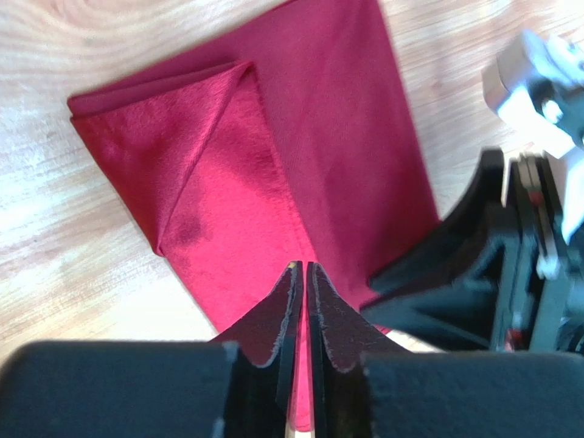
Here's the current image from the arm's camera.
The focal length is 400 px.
Prompt: distance from pixel 318,172 to pixel 89,230 in millimeters?
Response: 127

Prompt: How far is pixel 318,172 beyond pixel 89,230 as seen from the camera in millimeters?
Response: 40

Prompt: camera distance: pixel 213,70 less than pixel 251,195? Write 1 for yes and 0 for no.
Response: 1

